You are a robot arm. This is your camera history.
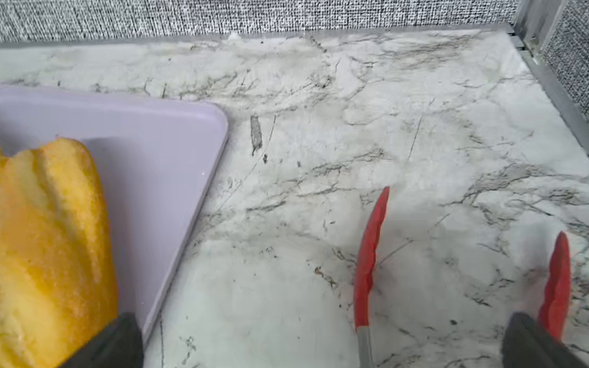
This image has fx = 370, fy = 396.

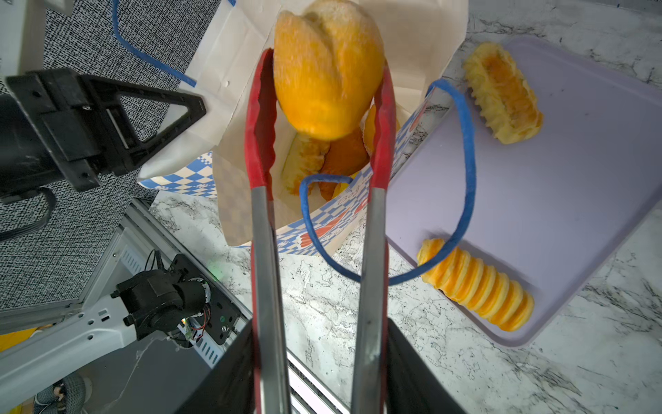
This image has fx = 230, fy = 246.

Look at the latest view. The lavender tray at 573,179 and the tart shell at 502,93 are 15.1 cm apart.
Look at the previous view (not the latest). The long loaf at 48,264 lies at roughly 22.5 cm from the camera.
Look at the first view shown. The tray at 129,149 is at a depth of 34.1 cm.
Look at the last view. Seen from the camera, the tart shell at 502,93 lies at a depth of 33.0 cm.
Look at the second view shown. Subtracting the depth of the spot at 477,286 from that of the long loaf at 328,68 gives -19.2 cm.
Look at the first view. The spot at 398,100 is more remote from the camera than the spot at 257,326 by 10.4 cm.
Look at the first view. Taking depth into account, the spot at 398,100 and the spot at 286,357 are 23.4 cm apart.
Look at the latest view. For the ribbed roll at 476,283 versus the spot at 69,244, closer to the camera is the ribbed roll at 476,283.
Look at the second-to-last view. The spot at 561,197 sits 28.3 cm from the camera.
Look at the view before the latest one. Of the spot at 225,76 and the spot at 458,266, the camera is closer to the spot at 458,266.
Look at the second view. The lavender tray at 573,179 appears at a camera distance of 32.6 cm.
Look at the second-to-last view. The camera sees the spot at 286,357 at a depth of 24.1 cm.
